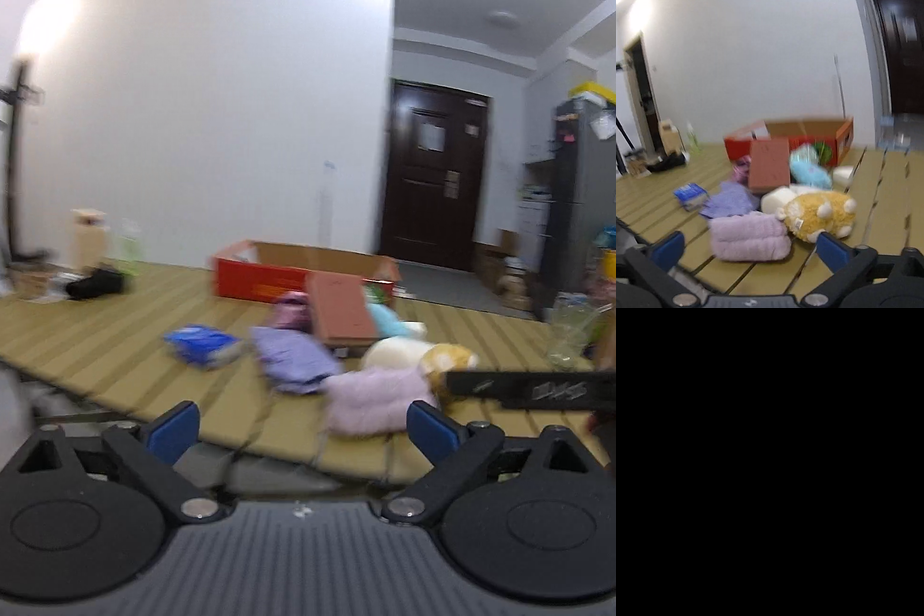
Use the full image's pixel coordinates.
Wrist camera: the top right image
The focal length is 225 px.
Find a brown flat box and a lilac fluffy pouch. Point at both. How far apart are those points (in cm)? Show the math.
Brown flat box: at (769, 166), depth ~ 38.8 cm
Lilac fluffy pouch: at (750, 240), depth ~ 25.7 cm
Difference in the image plane ~ 10.0 cm
Depth difference = 38.8 - 25.7 = 13.1 cm
Straight-line distance = sqrt(difference in the image plane**2 + depth difference**2) = sqrt(10.0**2 + 13.1**2) = 16.5 cm
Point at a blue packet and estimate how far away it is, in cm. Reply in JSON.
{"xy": [691, 194], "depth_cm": 43.7}
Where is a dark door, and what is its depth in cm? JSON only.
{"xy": [917, 57], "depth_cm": 239.1}
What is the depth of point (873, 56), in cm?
148.8
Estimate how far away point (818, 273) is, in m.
0.232
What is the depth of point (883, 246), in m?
0.241
